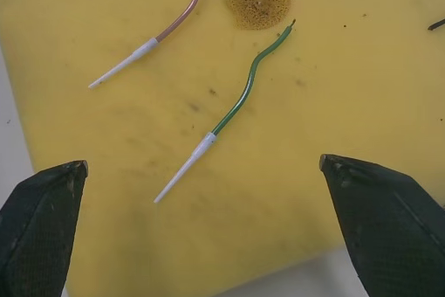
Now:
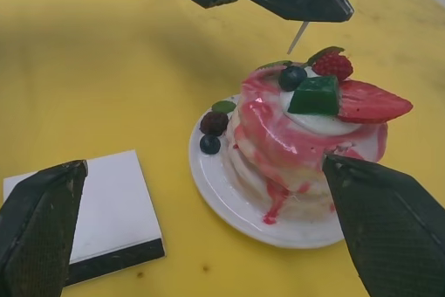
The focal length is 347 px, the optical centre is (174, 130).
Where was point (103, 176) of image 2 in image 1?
out of view
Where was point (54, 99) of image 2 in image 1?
out of view
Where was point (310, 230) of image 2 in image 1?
out of view
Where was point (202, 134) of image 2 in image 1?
out of view
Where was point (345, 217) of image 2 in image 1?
on the gripper
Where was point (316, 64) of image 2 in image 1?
out of view
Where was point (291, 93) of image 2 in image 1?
out of view
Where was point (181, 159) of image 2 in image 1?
out of view
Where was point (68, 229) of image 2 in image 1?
on the gripper
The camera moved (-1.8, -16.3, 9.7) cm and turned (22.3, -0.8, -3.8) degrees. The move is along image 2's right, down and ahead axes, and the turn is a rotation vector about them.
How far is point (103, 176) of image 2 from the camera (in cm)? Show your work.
Match in image 1: out of view, so can't triangulate
Depth: about 22.4 cm
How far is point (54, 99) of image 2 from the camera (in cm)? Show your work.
Match in image 1: out of view, so can't triangulate
Depth: about 27.5 cm
